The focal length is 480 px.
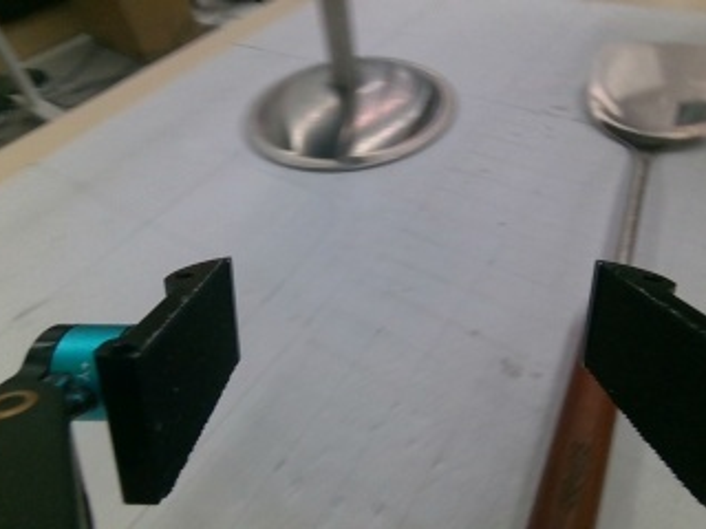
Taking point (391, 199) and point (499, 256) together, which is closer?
point (499, 256)

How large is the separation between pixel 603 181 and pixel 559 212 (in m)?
0.04

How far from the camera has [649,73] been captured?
315 millimetres

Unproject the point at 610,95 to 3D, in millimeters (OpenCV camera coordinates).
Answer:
(169, -111, 310)

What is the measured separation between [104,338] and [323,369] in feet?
0.42

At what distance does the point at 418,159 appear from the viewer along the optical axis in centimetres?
29.3

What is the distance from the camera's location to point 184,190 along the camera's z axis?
29.7cm

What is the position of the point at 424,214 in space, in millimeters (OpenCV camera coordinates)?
(39, -27, 258)

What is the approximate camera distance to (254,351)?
0.21 metres

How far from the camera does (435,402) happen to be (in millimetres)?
185

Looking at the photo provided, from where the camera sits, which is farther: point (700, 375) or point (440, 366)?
point (440, 366)

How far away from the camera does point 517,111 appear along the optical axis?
1.047ft

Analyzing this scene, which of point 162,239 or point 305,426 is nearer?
point 305,426

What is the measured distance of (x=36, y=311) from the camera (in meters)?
0.24

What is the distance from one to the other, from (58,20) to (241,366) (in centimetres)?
243.4

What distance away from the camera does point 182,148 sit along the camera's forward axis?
33.0 cm

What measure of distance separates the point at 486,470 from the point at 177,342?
12.9 centimetres

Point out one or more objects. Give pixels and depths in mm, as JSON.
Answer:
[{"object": "bowl", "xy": [387, 124], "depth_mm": 312}, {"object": "handle", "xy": [572, 441], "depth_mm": 158}]
